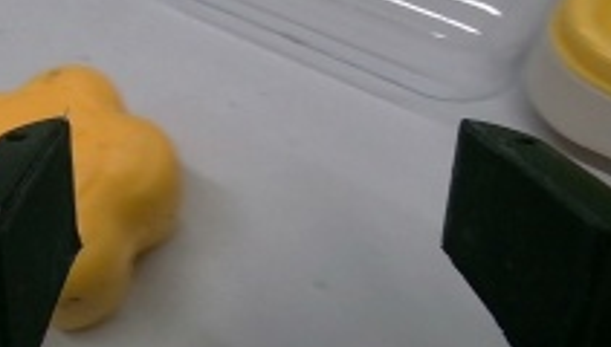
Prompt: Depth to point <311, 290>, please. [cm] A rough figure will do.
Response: 16 cm

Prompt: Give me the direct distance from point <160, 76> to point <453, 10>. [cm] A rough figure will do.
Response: 10 cm

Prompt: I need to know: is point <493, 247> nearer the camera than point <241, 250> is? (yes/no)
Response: yes

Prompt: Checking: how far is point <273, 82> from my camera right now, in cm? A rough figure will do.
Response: 20 cm

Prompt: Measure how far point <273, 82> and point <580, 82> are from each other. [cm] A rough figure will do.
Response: 8 cm

